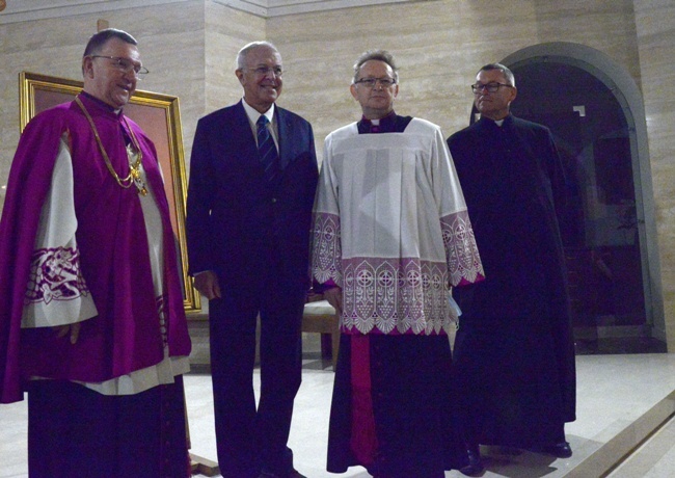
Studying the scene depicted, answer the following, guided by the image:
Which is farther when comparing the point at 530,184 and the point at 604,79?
the point at 604,79

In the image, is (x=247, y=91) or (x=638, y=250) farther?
(x=638, y=250)

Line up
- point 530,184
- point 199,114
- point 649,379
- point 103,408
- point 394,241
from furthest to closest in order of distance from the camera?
1. point 199,114
2. point 649,379
3. point 530,184
4. point 394,241
5. point 103,408

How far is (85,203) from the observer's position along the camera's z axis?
6.94 feet

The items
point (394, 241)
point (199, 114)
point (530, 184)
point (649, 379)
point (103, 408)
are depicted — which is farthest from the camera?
point (199, 114)

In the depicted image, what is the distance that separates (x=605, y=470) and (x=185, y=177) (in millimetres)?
2651

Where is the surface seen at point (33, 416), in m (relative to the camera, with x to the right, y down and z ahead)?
(-0.98, 0.57, 2.05)

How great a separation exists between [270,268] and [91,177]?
757 millimetres

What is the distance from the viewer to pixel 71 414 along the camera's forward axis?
6.77ft

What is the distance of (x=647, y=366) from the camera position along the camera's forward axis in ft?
16.6

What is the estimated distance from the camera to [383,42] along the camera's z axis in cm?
634

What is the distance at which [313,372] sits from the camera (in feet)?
18.1

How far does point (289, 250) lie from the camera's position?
8.35ft

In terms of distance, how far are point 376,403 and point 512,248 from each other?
1.03 meters

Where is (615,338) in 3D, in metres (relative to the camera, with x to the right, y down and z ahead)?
(2.72, 0.97, 6.23)

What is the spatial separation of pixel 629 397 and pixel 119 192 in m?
3.41

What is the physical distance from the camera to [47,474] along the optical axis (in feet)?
6.68

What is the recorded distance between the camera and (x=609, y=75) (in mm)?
6250

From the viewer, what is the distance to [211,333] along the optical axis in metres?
2.56

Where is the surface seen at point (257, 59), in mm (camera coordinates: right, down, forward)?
(-328, -731, 2590)

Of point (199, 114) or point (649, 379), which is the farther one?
point (199, 114)

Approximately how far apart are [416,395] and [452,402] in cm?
18

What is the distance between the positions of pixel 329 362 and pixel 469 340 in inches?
123
